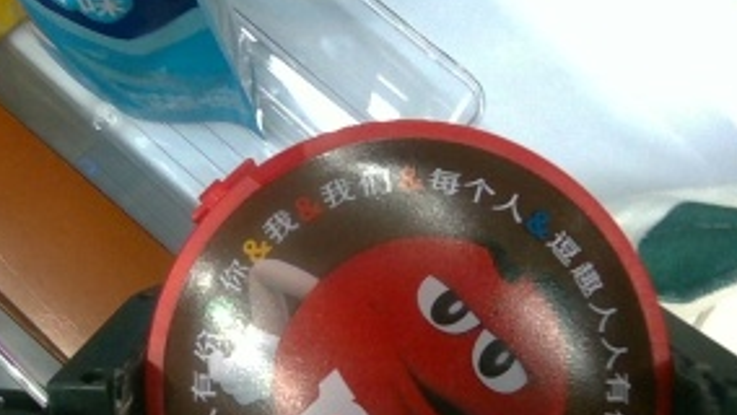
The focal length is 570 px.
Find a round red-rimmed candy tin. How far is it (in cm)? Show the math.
Position in the image: (408, 387)
Edge pixels: (149, 361), (668, 361)
Apparent size = 668 − 149 = 519 px
True size ≈ 6.8 cm
Distance = focal length × true size ÷ apparent size = 570 × 6.8 ÷ 519 = 7.5 cm
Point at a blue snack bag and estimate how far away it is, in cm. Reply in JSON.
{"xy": [125, 29], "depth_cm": 15.6}
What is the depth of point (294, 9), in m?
0.257
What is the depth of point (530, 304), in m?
0.073
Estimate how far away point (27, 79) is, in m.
0.249
